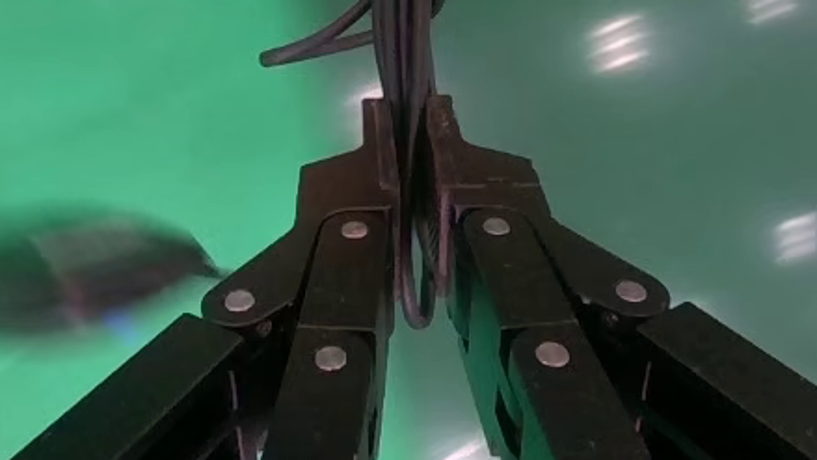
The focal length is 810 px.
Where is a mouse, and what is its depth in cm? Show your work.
Location: (66, 272)
Edges: (73, 209), (90, 327)
Apparent size = √((90 - 73)² + (327 - 209)²) = 119 px
True size ≈ 5.8 cm
Distance = focal length × true size / apparent size = 810 × 5.8 / 119 = 39.5 cm
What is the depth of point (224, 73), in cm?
44.0
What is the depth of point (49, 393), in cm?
38.0
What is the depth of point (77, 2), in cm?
39.6
